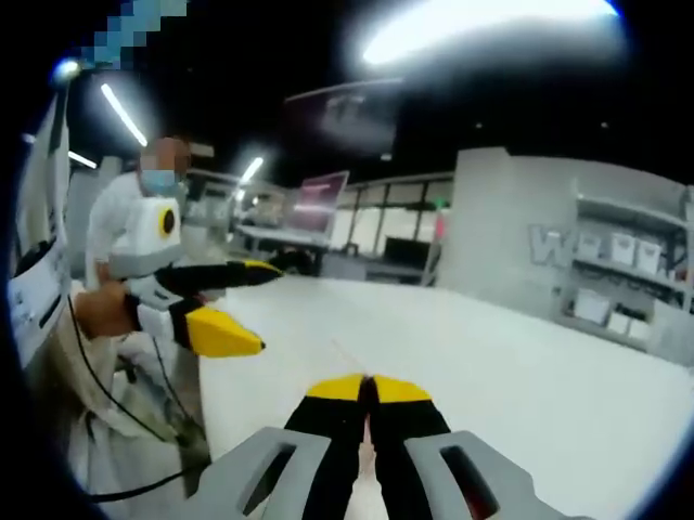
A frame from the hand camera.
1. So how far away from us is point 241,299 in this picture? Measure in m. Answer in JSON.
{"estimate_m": 0.402}
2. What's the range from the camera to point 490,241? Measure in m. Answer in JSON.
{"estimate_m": 2.440}
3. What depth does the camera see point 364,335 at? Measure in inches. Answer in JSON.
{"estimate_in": 15.0}
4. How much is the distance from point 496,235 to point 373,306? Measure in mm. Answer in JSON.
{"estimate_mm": 2443}
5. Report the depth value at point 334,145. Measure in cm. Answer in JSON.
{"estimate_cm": 73.6}
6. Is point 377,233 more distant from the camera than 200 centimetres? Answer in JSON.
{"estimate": true}
